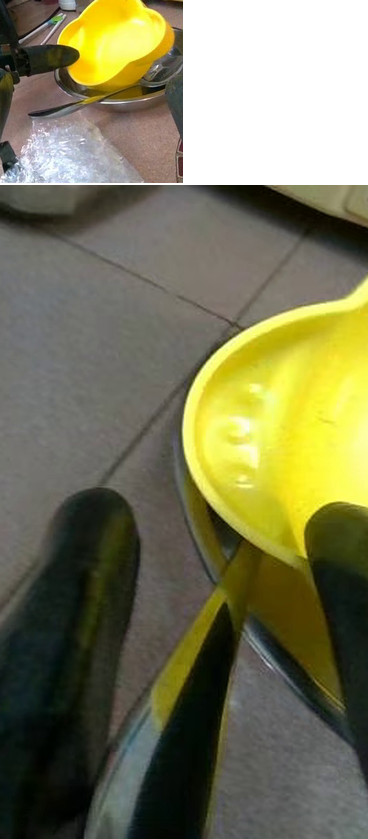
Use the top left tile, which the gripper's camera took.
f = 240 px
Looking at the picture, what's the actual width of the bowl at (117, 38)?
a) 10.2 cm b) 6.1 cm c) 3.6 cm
a
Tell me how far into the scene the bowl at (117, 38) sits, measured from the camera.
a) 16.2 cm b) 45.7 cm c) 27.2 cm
c
